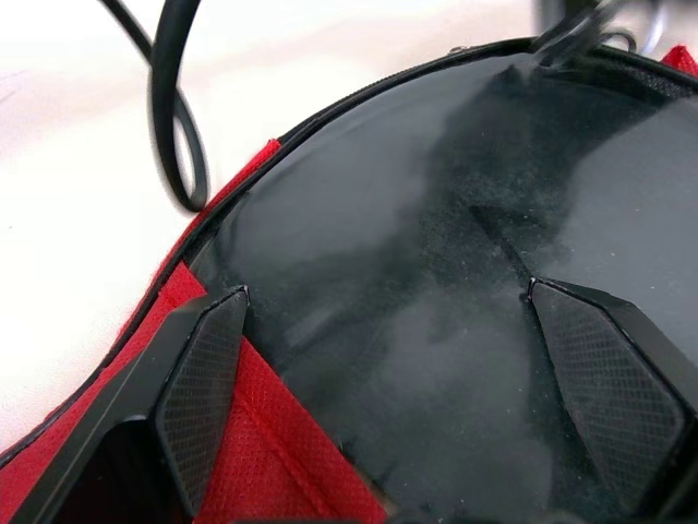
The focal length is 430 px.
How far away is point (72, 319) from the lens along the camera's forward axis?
12.8cm

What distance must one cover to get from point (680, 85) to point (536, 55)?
4.1cm

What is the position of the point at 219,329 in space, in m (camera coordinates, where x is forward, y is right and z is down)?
(0.085, -0.024, 0.013)

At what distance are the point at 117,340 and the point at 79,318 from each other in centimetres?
1.9

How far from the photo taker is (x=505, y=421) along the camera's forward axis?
3.50 inches

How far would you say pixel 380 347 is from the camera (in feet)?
0.33

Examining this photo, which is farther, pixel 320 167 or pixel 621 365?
pixel 320 167

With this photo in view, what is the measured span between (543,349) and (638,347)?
28mm

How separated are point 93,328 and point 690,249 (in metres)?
0.16

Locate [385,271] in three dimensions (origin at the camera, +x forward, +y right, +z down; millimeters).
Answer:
(110, 11, 2)

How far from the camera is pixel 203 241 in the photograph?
117 millimetres

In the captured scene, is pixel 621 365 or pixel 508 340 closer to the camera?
pixel 621 365

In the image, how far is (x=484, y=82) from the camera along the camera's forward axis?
0.14 meters

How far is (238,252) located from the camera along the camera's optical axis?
114 mm

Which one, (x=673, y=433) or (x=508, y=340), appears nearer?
(x=673, y=433)

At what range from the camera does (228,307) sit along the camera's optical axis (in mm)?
89

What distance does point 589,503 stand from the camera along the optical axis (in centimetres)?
7.8
